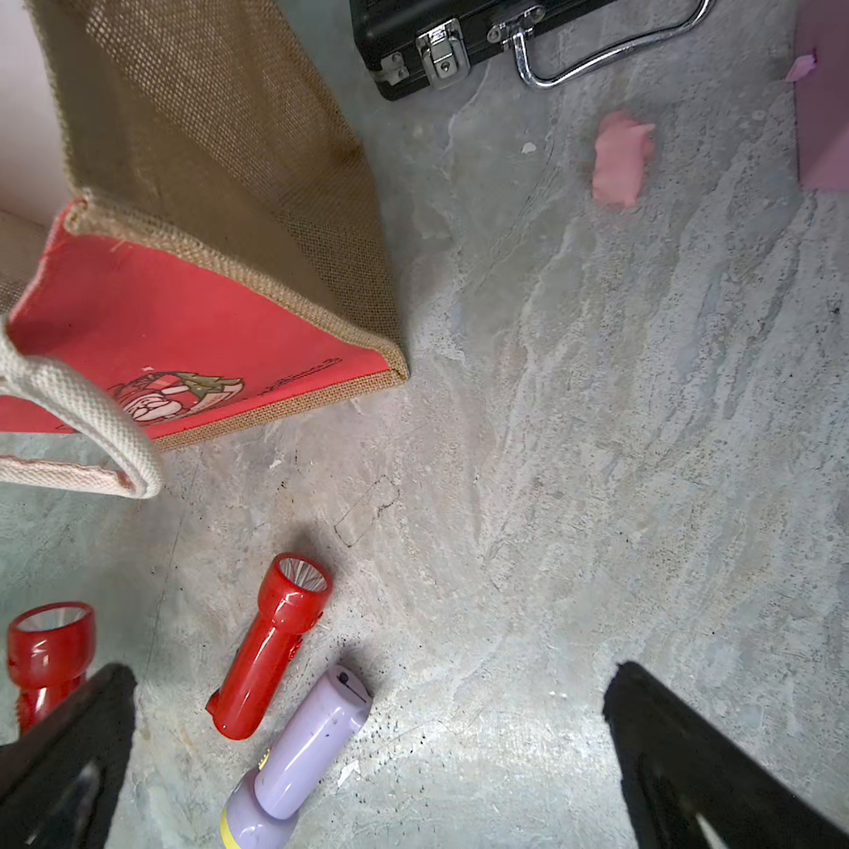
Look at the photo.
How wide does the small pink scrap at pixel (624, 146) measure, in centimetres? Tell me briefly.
About 2.8cm, judging by the image.
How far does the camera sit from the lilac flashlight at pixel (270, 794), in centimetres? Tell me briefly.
It's roughly 29.9cm from the lens.
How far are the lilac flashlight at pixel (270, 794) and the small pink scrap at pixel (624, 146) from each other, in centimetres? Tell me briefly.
Best guess: 41.8cm.
